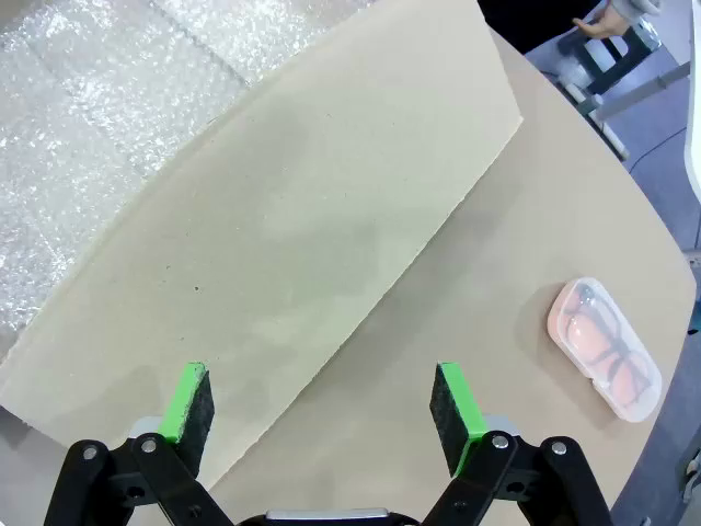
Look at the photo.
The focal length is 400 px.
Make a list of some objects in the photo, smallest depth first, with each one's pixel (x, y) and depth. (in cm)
beige cardboard sheet: [257, 251]; 16.9 cm
clear bubble wrap: [96, 96]; 21.1 cm
eyeglasses: [593, 329]; 29.0 cm

